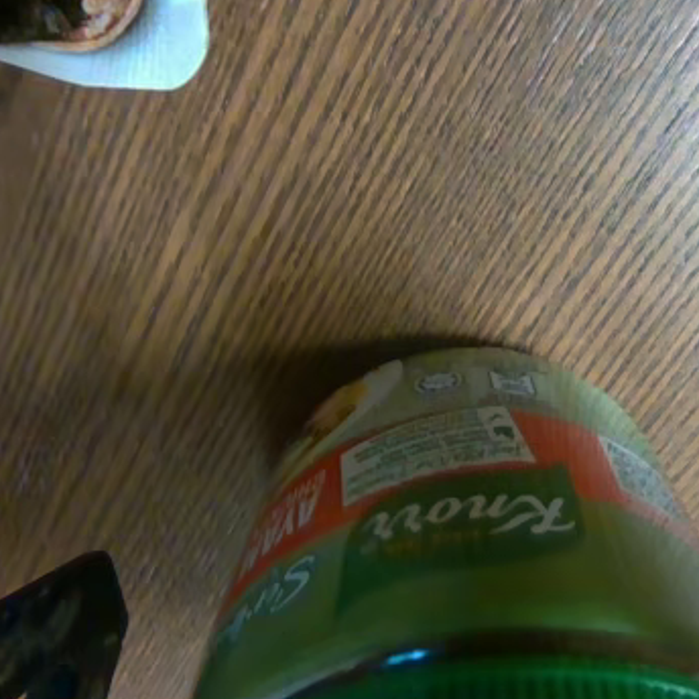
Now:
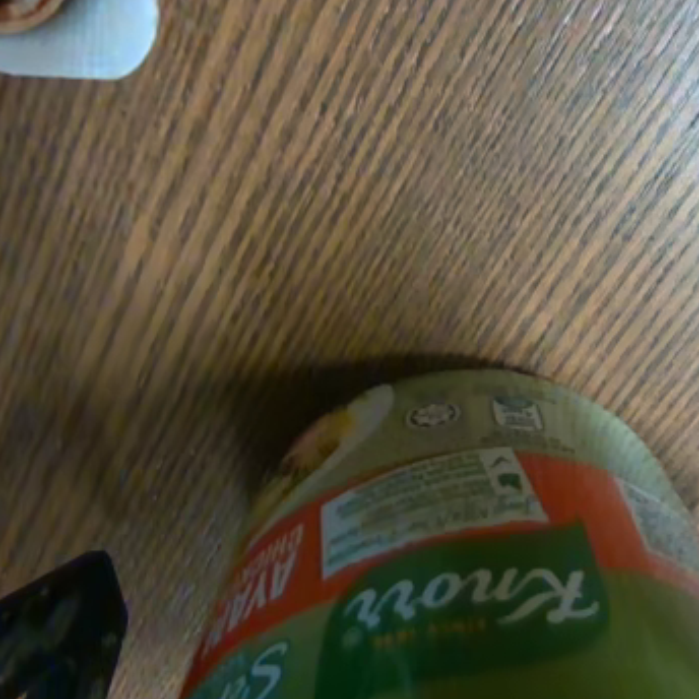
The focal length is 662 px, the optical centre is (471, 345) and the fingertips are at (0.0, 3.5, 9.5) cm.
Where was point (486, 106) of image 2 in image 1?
[485, 114]
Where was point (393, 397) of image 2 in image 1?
[402, 369]
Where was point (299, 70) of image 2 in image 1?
[324, 82]
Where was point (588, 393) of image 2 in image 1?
[578, 371]
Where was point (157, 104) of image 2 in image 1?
[201, 112]
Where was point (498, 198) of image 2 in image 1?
[496, 195]
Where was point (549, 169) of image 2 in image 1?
[541, 170]
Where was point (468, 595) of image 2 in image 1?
[466, 513]
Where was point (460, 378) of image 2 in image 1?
[462, 354]
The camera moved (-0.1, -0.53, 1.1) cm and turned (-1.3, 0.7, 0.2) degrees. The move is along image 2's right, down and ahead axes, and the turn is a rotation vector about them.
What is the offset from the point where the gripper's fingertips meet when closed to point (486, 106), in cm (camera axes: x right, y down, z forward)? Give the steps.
In image 1: (485, 114)
Lens distortion: small, but the shift is too small to rely on once the turn is undone
Depth by eye ~ 8.1 cm
Right of the camera = (x - centre x) * depth / focal length = (486 - 471) * 8.1 / 662 = 0.2 cm
Down from the camera = (y - centre y) * depth / focal length = (106 - 345) * 8.1 / 662 = -2.9 cm
From the fingertips = (right, down, depth) - fingertips = (0.2, -2.9, 8.1) - (0.0, 3.5, 9.5) = (0.2, -6.4, -1.4) cm
Between the fingers? no
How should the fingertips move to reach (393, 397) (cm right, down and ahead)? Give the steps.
In image 1: (402, 369)
Lens distortion: small
Corrected for the turn = (402, 369) rotated by (1.3, -0.7, -0.2) degrees = (394, 354)
Shift in y = 354 - 397 = -43 px
Pixels from centre = 354 - 345 = 9 px
Depth = (focal length * move down - pixels from centre * move ahead) / shift = (662 * (-0.53) - 9 * 1.1) / (-43) = (-350.86 - 9.9) / (-43) = -360.76 / (-43) = 8.4 cm
Right of the camera = (x - centre x) * depth / focal length = (393 - 471) * 8.4 / 662 = -1.0 cm
Down from the camera = (y - centre y) * depth / focal length = (397 - 345) * 8.4 / 662 = 0.7 cm
From the fingertips = (right, down, depth) - fingertips = (-1.0, 0.7, 8.4) - (0.0, 3.5, 9.5) = (-1.0, -2.8, -1.1) cm
Between the fingers? no
